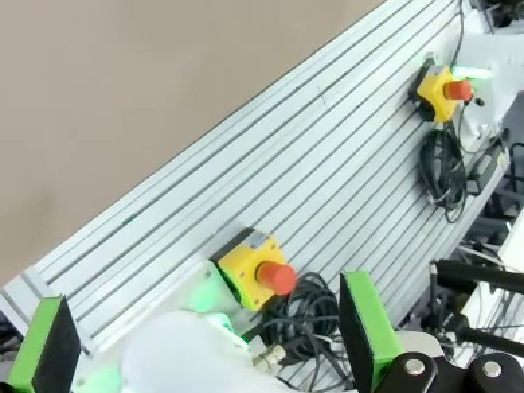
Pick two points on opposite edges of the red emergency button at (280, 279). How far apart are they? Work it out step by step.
Real span ≈ 5.0 cm
Edges: (256, 271), (295, 284)
Apparent span = √((295 - 256)² + (284 - 271)²) = 41 px
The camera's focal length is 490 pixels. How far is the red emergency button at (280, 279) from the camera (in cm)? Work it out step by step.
Distance from the camera = focal length × real span / apparent span = 490 × 5.0 / 41 = 59.8 cm
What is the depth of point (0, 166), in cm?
36.2
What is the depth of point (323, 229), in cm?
74.8
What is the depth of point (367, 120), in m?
0.78
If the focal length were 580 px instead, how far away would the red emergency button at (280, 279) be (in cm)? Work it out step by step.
Distance from the camera = focal length × real span / apparent span = 580 × 5.0 / 41 = 70.7 cm
